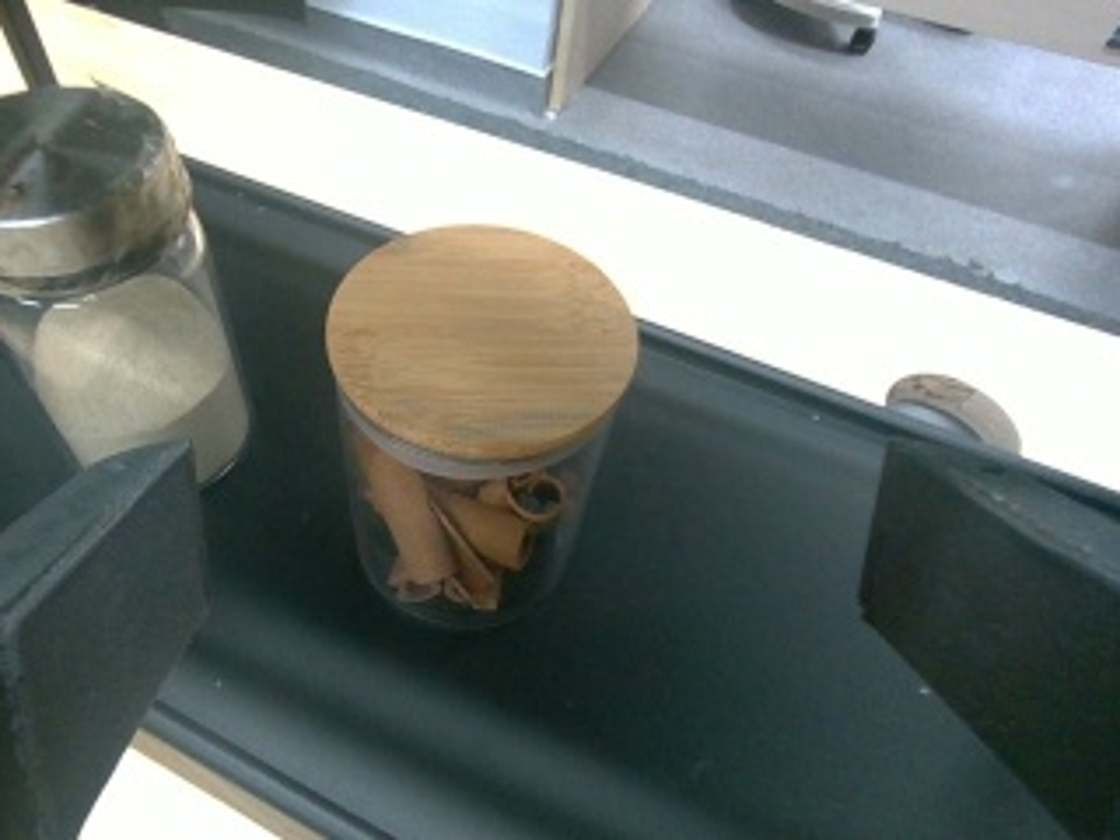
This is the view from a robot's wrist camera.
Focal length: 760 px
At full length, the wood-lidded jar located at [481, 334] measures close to 4.1 inches.
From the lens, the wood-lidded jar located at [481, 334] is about 6.5 inches away.
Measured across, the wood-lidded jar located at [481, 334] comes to 2.4 inches.
